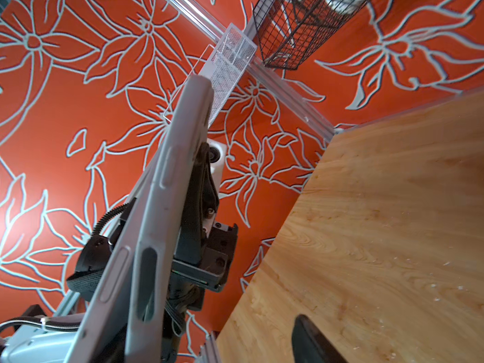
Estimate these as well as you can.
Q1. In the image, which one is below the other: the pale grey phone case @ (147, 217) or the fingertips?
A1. the fingertips

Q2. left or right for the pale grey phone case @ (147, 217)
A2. left

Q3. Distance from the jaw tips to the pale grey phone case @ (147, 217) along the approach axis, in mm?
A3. about 8 mm

